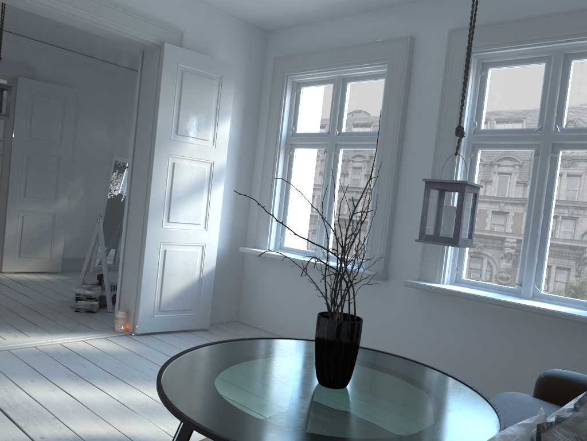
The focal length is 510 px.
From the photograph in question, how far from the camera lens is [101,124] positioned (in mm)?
6889

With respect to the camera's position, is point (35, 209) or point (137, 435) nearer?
point (137, 435)

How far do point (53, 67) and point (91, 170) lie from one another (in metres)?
1.36

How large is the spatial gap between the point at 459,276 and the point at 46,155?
5.16 m

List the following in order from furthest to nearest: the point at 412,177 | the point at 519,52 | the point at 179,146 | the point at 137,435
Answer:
1. the point at 179,146
2. the point at 412,177
3. the point at 519,52
4. the point at 137,435

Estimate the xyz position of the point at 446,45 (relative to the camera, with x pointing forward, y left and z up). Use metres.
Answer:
(3.58, -1.08, 1.30)

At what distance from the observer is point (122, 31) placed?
377 centimetres

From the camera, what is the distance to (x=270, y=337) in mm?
2577

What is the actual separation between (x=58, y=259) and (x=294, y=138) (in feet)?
12.3

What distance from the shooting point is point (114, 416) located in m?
2.63

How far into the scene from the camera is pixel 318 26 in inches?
176

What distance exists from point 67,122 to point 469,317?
17.6 ft

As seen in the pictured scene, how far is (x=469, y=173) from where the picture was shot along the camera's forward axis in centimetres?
356

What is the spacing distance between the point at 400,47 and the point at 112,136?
459cm

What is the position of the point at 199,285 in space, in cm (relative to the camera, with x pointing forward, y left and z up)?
(442, 82, -48)

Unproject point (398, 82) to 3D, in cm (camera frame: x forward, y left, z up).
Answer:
(384, -79, 111)

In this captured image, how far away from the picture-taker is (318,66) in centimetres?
436

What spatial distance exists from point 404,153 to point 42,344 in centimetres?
299

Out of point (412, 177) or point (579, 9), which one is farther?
point (412, 177)

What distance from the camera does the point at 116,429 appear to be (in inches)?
98.3

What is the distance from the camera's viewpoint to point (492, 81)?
3505mm

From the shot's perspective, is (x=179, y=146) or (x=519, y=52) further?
(x=179, y=146)

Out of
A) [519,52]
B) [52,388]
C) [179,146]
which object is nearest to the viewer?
[52,388]
